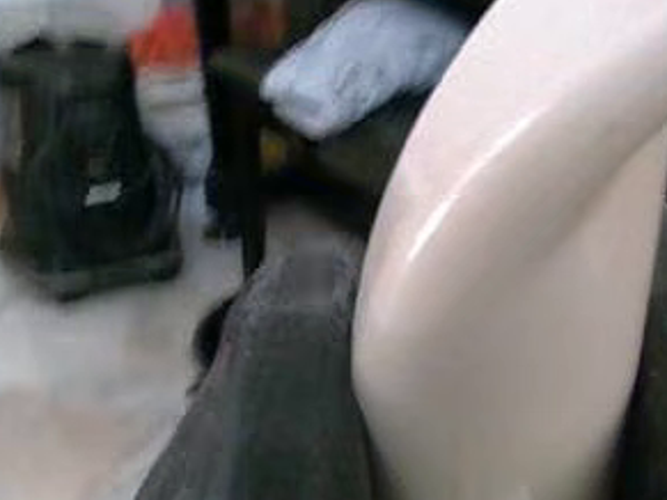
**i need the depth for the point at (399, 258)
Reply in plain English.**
Its depth is about 6 centimetres.

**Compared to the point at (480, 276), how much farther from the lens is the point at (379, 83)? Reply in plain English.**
I'd say 99 centimetres.

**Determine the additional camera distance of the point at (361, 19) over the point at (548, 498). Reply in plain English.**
About 105 centimetres further away.

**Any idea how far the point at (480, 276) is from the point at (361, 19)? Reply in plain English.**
Close to 109 centimetres.

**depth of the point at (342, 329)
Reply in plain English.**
Its depth is about 7 centimetres.

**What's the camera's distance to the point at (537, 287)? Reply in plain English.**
I'd say 6 centimetres.

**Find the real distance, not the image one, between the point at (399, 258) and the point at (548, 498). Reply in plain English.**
About 2 centimetres, straight-line.

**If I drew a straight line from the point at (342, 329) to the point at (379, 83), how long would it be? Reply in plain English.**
~100 centimetres

